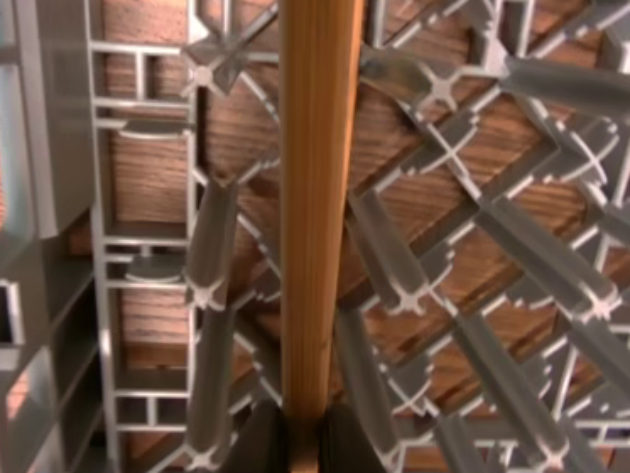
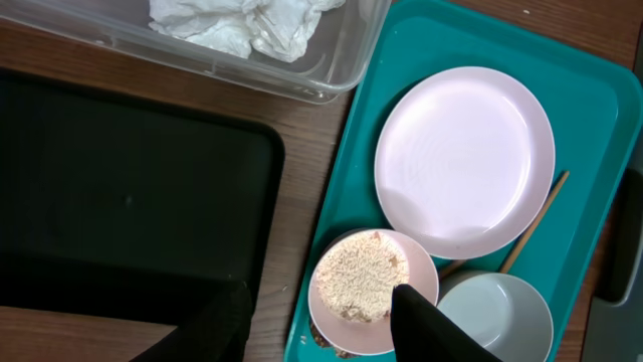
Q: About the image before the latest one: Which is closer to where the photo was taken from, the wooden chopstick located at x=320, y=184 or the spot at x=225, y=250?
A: The wooden chopstick located at x=320, y=184 is in front.
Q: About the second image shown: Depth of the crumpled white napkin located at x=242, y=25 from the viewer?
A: Roughly 10.2 inches from the viewpoint.
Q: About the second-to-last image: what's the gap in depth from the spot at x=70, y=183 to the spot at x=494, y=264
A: It's 2.9 inches farther away.
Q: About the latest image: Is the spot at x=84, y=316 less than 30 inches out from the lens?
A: Yes
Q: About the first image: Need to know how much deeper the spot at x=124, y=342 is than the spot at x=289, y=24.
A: 7.3 inches.
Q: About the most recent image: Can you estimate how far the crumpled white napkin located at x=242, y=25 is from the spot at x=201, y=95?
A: The distance is about 2.9 inches.
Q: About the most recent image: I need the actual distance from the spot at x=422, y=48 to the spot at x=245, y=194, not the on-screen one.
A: Roughly 8.6 inches in a straight line.
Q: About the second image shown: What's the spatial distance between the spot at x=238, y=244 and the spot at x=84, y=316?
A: The distance is about 6.4 inches.
